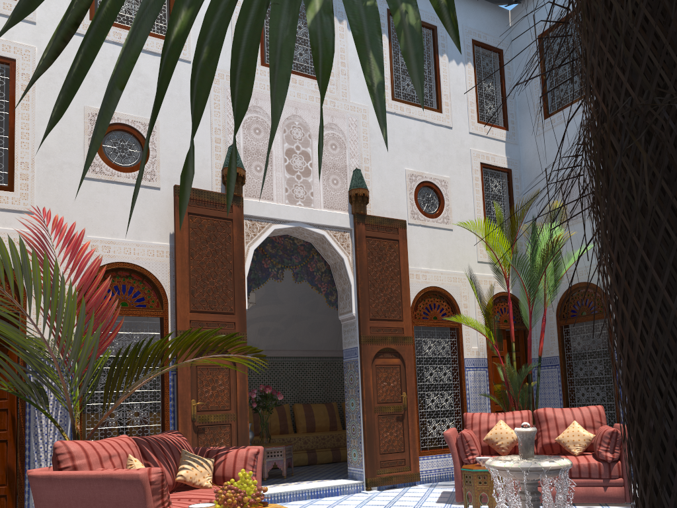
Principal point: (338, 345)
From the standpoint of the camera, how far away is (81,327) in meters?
3.06

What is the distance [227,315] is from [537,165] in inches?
156

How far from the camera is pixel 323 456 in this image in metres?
6.77

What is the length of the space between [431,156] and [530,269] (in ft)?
5.67

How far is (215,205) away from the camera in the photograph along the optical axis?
15.3ft

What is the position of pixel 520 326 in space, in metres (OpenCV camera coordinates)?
(1.98, -0.21, 6.31)

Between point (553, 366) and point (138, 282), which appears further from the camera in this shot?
point (553, 366)

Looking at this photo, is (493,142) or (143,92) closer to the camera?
(143,92)

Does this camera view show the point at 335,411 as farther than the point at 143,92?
Yes

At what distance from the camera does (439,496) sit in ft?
15.7

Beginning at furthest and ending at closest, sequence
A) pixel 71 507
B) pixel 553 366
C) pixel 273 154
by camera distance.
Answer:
pixel 553 366 → pixel 273 154 → pixel 71 507

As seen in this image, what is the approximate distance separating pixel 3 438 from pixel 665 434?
14.1ft

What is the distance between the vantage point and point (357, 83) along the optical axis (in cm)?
557

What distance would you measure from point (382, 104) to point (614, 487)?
11.6 feet

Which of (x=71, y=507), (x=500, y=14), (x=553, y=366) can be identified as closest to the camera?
(x=71, y=507)

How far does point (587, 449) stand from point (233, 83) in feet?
13.3

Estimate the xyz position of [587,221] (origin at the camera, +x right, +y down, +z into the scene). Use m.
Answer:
(2.50, -1.25, 5.82)

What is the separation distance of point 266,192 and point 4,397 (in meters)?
2.56

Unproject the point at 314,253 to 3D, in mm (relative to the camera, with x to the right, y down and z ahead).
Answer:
(-227, -863, 5443)

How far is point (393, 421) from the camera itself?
530cm

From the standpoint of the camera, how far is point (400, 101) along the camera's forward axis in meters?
5.81

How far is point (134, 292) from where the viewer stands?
4.36 metres

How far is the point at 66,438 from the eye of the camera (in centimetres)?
318
